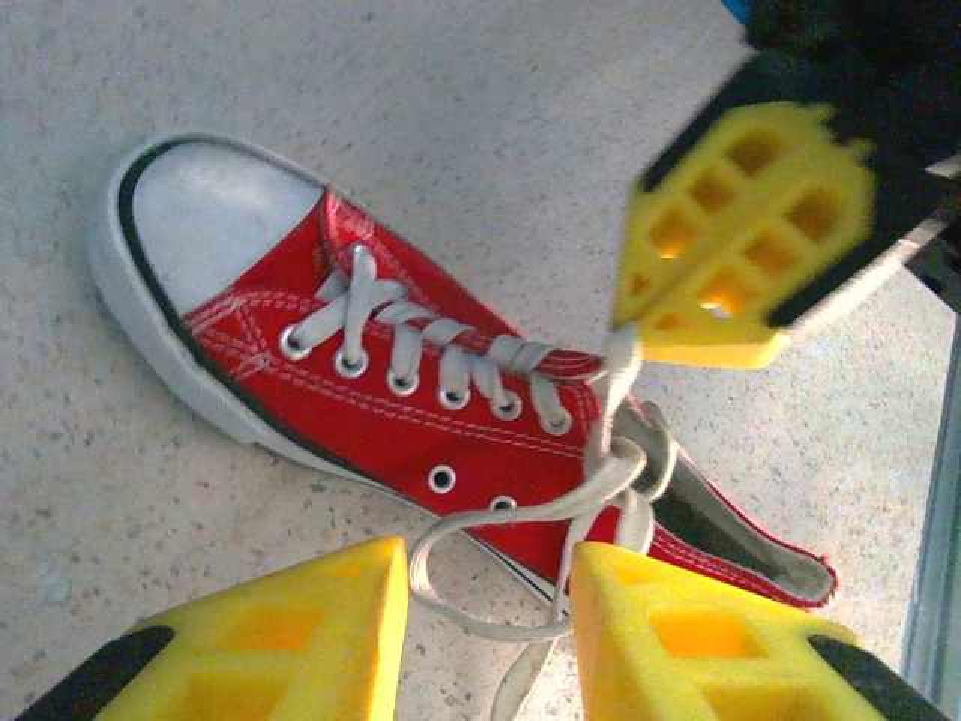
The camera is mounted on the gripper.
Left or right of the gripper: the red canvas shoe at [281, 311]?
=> Confirmed: left.
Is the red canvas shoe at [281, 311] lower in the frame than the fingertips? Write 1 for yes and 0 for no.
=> 0.
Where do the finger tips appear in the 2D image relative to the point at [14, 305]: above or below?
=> In the 2D image, the finger tips are below the point at [14, 305].
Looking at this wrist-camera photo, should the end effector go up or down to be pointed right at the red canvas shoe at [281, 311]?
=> Go up to aim at the red canvas shoe at [281, 311].
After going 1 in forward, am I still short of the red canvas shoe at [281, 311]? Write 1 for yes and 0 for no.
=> 1
